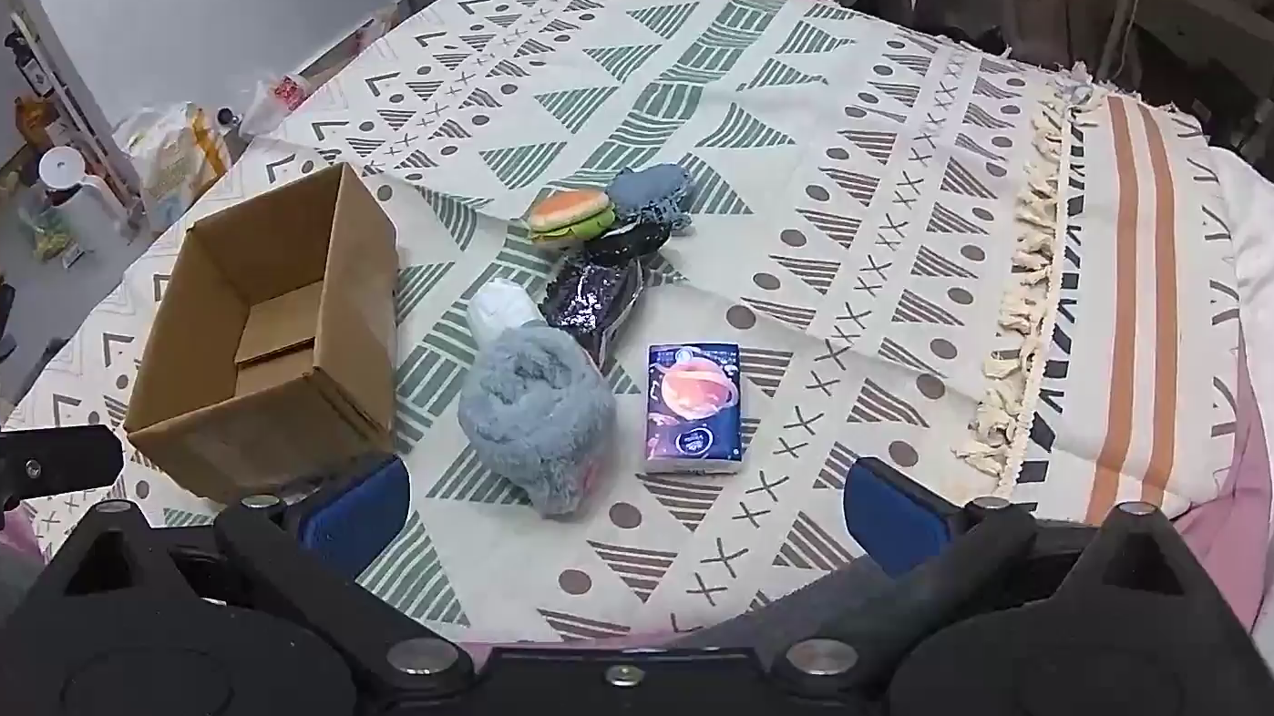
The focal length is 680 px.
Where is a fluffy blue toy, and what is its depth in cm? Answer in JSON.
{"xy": [536, 409], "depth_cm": 32.8}
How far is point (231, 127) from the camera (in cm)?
139.5
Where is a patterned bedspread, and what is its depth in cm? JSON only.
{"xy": [889, 187], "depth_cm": 47.3}
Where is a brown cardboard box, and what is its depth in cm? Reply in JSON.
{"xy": [231, 413], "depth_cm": 32.0}
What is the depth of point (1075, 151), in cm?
46.8
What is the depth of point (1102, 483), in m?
0.295
